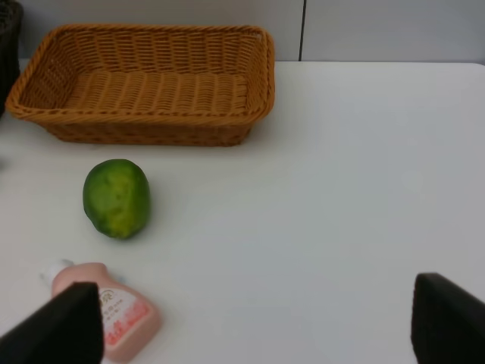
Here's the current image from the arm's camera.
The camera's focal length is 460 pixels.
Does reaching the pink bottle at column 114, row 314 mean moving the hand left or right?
I'd say left.
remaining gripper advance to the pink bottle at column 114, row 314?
Still 18 centimeters.
